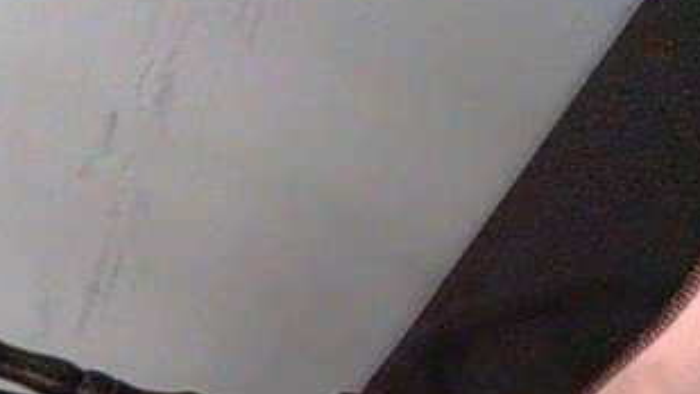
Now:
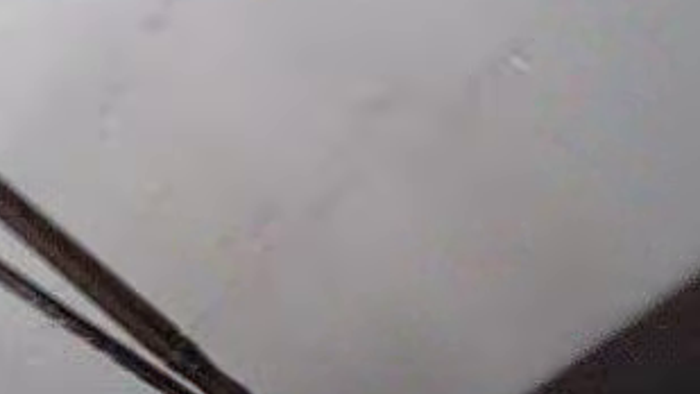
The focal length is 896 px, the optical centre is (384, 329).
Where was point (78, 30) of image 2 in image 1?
out of view
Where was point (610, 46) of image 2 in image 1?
out of view
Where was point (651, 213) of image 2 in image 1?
out of view
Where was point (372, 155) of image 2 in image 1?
[189, 13]
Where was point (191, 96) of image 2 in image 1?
out of view
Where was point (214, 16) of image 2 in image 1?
out of view
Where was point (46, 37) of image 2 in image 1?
out of view
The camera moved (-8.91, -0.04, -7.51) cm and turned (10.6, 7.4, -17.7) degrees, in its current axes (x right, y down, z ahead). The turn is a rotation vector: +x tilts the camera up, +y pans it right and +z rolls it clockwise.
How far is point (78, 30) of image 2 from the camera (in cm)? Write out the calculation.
In image 1: out of view, so can't triangulate
Depth ≈ 41.7 cm
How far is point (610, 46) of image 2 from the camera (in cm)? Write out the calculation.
In image 1: out of view, so can't triangulate
Depth ≈ 42.6 cm
